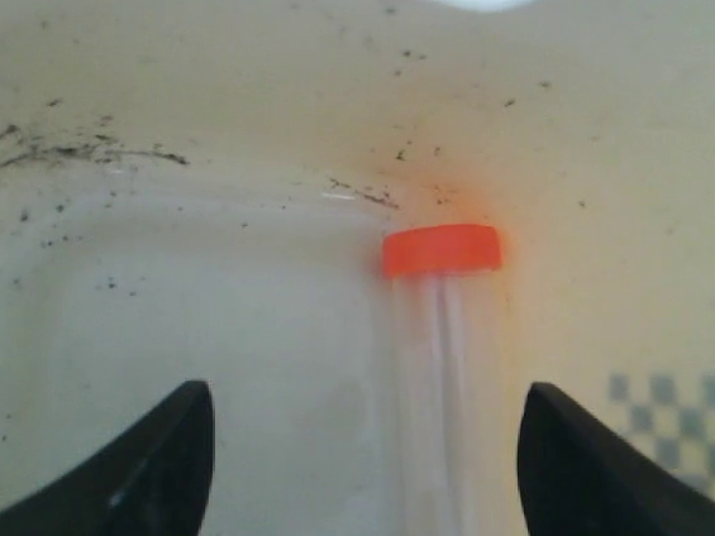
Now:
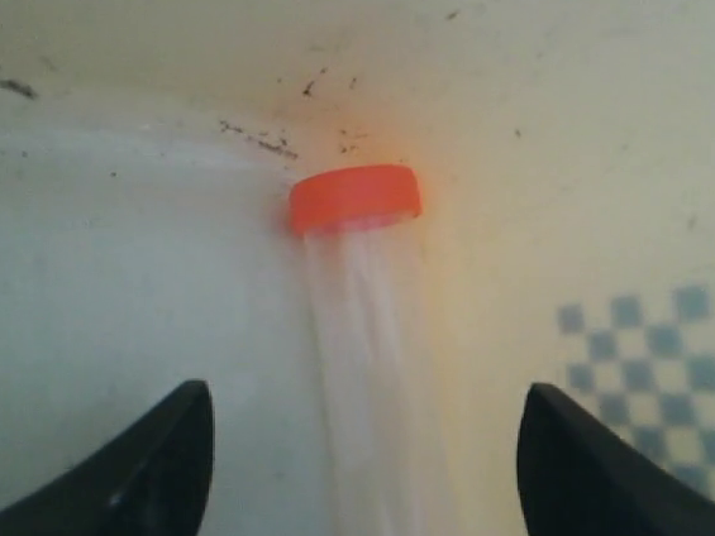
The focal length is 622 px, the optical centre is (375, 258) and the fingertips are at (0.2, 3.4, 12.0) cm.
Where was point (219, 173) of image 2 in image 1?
[332, 224]
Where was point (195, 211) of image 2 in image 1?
[308, 255]
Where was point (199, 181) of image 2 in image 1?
[314, 230]
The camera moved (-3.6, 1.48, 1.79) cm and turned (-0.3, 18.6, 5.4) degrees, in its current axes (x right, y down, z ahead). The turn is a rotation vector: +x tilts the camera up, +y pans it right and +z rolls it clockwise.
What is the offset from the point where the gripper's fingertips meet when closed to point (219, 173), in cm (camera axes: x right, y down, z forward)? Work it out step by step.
In image 1: (332, 224)
Lens distortion: small
With the camera's turn undone = (332, 224) rotated by (0.3, -18.6, -5.4) degrees = (113, 232)
Shift in x = 113 - 219 = -106 px
Pixels from centre = 113 - 375 = -262 px
Depth = (focal length × move right - pixels from centre × move ahead) / shift = (622 × (-3.6) - (-262) × 1.79) / (-106) = (-2239.2 - (-468.98)) / (-106) = -1770.22 / (-106) = 16.7 cm
Right of the camera = (x - centre x) × depth / focal length = (219 - 375) × 16.7 / 622 = -4.2 cm
Down from the camera = (y - centre y) × depth / focal length = (173 - 258) × 16.7 / 622 = -2.3 cm
Offset = (right, down, depth) - fingertips = (-4.2, -2.3, 16.7) - (0.2, 3.4, 12.0) = (-4.4, -5.7, 4.7) cm
Between the fingers? no
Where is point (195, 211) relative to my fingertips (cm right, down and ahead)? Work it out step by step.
In image 1: (308, 255)
Lens distortion: small
With the camera's turn undone = (308, 255) rotated by (0.3, -18.6, -5.4) degrees = (88, 268)
Shift in x = 88 - 195 = -107 px
Pixels from centre = 88 - 375 = -287 px
Depth = (focal length × move right - pixels from centre × move ahead) / shift = (622 × (-3.6) - (-287) × 1.79) / (-107) = (-2239.2 - (-513.73)) / (-107) = -1725.47 / (-107) = 16.1 cm
Right of the camera = (x - centre x) × depth / focal length = (195 - 375) × 16.1 / 622 = -4.7 cm
Down from the camera = (y - centre y) × depth / focal length = (211 - 258) × 16.1 / 622 = -1.2 cm
Offset = (right, down, depth) - fingertips = (-4.7, -1.2, 16.1) - (0.2, 3.4, 12.0) = (-4.9, -4.6, 4.1) cm
Between the fingers? no
